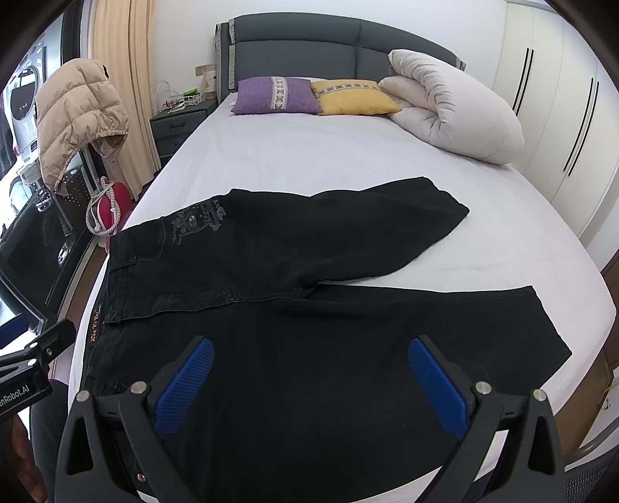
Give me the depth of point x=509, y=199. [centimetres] Somewhere near 65.6 centimetres.
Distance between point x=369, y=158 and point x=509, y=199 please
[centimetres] My estimate is 58.3 centimetres.
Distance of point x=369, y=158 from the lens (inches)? Close to 26.5 inches.
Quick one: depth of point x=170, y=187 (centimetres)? 51.4 centimetres or so.
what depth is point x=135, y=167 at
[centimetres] It's roughly 129.1 centimetres from the lens.
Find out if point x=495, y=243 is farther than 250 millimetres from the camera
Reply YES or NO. YES
